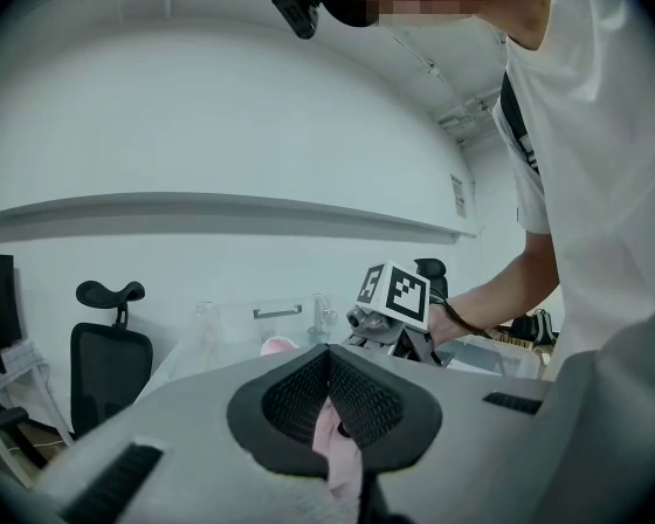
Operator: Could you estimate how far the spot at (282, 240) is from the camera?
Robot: I'd say 94.8 cm.
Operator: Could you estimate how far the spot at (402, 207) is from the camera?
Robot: I'd say 123.1 cm.
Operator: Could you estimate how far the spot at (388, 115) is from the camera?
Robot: I'd say 123.8 cm.
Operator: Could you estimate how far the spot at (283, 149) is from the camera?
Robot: I'd say 80.7 cm.
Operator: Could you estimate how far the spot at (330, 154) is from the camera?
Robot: I'd say 94.5 cm.
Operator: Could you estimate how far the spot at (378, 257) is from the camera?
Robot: I'd say 129.2 cm.
